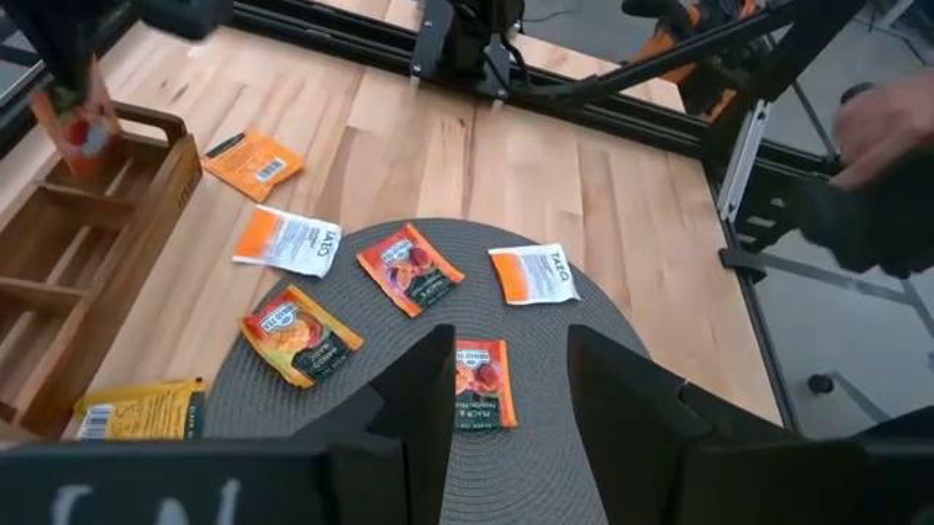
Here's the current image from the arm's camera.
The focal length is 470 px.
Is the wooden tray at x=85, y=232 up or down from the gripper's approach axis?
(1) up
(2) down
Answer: 2
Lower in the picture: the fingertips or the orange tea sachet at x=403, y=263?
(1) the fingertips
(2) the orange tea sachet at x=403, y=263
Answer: 1
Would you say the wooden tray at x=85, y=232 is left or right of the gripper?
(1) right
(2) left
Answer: 2
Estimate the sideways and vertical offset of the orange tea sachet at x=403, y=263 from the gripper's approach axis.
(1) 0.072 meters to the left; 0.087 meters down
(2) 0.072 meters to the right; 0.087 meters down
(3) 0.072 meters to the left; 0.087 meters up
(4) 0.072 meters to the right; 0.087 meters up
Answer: 1
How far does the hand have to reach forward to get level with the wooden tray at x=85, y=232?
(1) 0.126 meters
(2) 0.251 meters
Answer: 2
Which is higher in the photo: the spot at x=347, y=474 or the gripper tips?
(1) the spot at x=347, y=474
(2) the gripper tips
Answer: 2
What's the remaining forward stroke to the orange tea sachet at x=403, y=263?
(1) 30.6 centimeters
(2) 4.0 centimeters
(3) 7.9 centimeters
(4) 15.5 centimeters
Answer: 1
